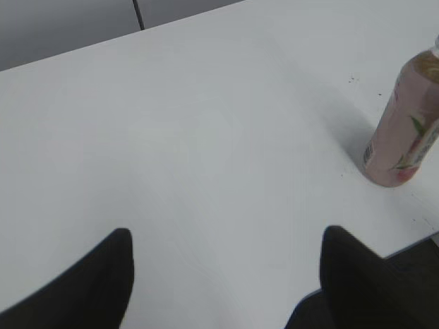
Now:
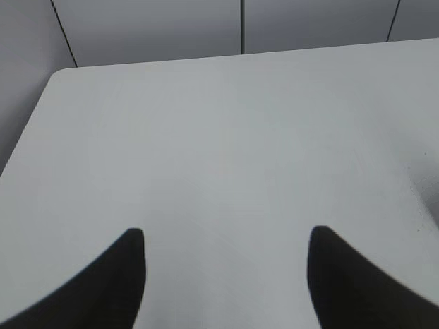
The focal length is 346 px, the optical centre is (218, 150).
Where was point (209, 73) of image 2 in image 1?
[119, 60]
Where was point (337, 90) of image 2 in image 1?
[253, 53]
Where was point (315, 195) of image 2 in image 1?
[259, 170]
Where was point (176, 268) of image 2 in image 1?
[145, 284]
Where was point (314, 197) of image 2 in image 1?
[258, 172]
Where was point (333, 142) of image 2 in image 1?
[263, 110]
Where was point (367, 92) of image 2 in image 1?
[282, 49]
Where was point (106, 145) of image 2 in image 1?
[29, 172]
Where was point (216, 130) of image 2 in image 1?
[145, 126]
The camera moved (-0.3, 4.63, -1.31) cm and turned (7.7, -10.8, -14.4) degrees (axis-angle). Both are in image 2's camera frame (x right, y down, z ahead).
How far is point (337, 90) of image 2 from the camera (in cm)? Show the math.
Match in image 1: (253, 53)
Lens distortion: small
With the camera's turn undone = (253, 53) rotated by (-7.7, 10.8, 14.4) degrees = (337, 118)
Shift in y = 118 - 90 = 28 px
Pixels from centre = 118 - 150 = -32 px
Depth = (focal length * move down - pixels from centre * move ahead) / shift = (346 * 4.63 - (-32) * (-1.31)) / 28 = (1601.98 - 41.92) / 28 = 1560.06 / 28 = 55.7 cm
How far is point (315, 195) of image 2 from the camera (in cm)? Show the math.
Match in image 1: (259, 170)
Lens distortion: small
With the camera's turn undone = (259, 170) rotated by (-7.7, 10.8, 14.4) degrees = (316, 237)
Shift in y = 237 - 195 = 42 px
Pixels from centre = 237 - 150 = 87 px
Depth = (focal length * move down - pixels from centre * move ahead) / shift = (346 * 4.63 - 87 * (-1.31)) / 42 = (1601.98 - (-113.97)) / 42 = 1715.95 / 42 = 40.9 cm
